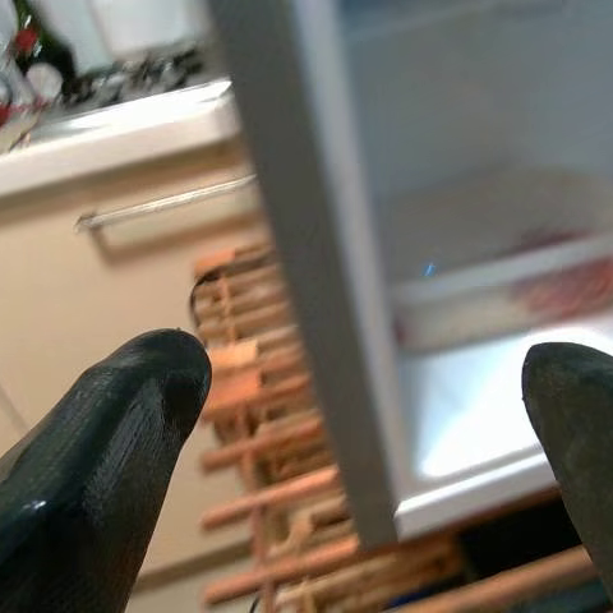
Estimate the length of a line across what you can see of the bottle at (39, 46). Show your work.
Actual size ≈ 8.0 cm
Endpoints: (17, 62), (56, 36)
Size in pixels = √((56 − 17)² + (62 − 36)²) = 47 px
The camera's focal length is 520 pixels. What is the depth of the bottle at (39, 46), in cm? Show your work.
Depth = focal length × actual size / size in pixels = 520 × 8.0 / 47 = 88.5 cm
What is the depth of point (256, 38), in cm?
13.9
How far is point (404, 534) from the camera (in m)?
0.25
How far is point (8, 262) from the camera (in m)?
0.58
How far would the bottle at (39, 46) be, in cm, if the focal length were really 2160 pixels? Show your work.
Depth = focal length × actual size / size in pixels = 2160 × 8.0 / 47 = 367.7 cm
